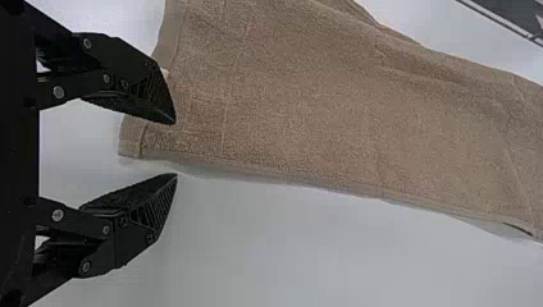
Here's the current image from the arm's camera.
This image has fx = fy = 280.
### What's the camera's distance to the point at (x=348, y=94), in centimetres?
28.7 cm.

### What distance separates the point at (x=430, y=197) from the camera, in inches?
10.4 in.

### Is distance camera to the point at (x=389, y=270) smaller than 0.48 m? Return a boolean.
True

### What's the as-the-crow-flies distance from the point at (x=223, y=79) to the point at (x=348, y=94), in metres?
0.130 m.

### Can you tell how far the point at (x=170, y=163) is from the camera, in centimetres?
20.3 cm.

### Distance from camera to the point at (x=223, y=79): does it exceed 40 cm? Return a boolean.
False

